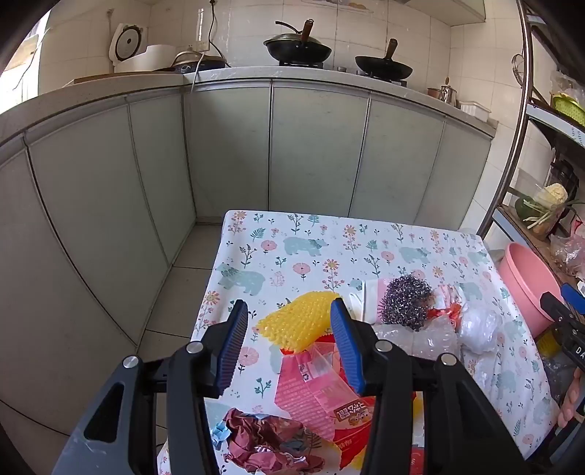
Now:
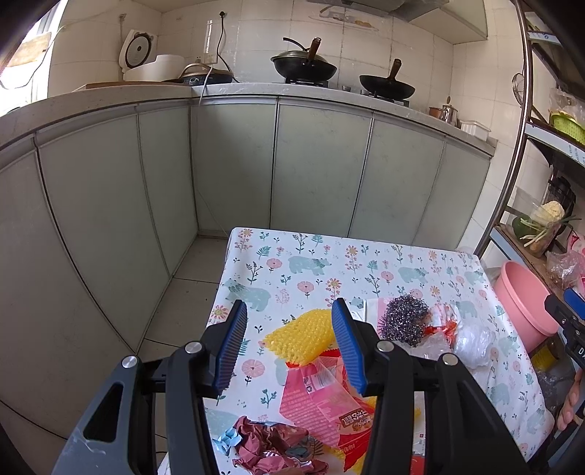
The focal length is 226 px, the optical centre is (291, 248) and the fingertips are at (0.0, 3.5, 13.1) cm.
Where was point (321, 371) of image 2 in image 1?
[317, 358]
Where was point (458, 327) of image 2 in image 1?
[463, 310]
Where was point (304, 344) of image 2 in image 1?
[297, 330]
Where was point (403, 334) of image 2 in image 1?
[404, 317]
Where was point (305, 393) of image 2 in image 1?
[301, 382]
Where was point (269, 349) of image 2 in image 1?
[262, 335]
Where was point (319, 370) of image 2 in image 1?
[314, 358]
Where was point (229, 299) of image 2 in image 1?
[221, 284]
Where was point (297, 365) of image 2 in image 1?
[292, 352]
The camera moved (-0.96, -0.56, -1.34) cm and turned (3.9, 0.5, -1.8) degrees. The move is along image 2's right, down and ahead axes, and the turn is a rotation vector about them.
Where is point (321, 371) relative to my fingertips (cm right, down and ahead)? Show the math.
Same point in image 1: (317, 358)
Lens distortion: too large to triangulate
Estimated depth ≈ 18.2 cm
Right of the camera ≈ 2.8 cm
Down from the camera ≈ 11.1 cm
From the fingertips = (right, down, depth) - fingertips = (2.8, 11.1, 18.2) - (0.0, 3.5, 13.1) = (2.8, 7.6, 5.1) cm
Would closing now pinch that exact spot? no
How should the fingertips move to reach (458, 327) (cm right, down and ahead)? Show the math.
Same point in image 1: (463, 310)
Lens distortion: too large to triangulate
Estimated depth ≈ 20.2 cm
Right of the camera ≈ 19.9 cm
Down from the camera ≈ 9.4 cm
From the fingertips = (right, down, depth) - fingertips = (19.9, 9.4, 20.2) - (0.0, 3.5, 13.1) = (19.9, 5.9, 7.1) cm
Would closing now pinch that exact spot? no
